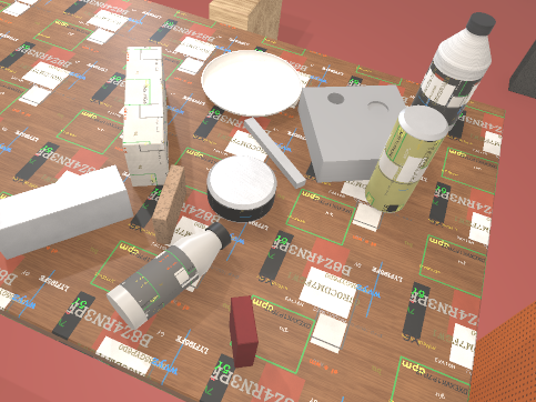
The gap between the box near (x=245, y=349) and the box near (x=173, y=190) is 0.120 metres.
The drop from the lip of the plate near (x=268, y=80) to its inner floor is 0.011 metres.
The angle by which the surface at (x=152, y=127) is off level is 0 deg.
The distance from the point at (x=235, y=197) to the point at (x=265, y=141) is 0.126 metres.
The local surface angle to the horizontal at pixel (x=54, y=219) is 89 deg.
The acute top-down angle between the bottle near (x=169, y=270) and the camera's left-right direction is 47 deg.
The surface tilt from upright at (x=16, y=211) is 90 deg.
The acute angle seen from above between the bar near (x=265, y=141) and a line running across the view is 57 deg.
